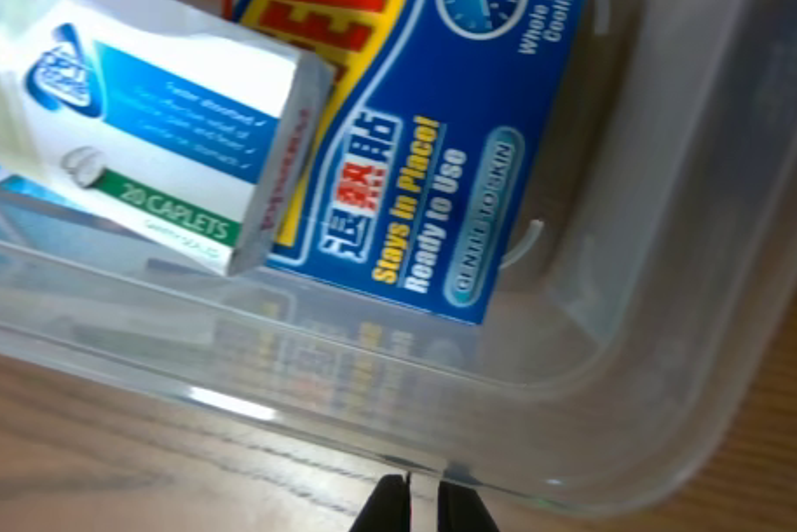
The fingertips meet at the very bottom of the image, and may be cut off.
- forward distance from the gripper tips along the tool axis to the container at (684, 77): 9.6 cm
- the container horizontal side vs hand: Right
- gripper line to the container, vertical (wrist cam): Up: 6.5 cm
